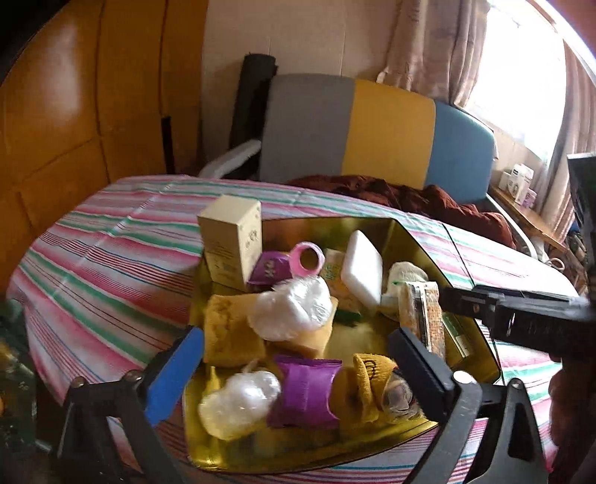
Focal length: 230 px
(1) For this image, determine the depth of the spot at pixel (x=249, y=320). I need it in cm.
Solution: Around 19.5 cm.
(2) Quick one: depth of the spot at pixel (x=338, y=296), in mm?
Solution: Around 275 mm.
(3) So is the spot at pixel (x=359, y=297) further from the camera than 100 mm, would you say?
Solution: Yes.
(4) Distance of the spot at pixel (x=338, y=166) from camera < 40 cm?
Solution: No.
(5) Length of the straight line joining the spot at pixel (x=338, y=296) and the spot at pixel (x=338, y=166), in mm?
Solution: Around 820 mm.
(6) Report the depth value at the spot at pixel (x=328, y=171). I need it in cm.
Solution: Around 96.7 cm.
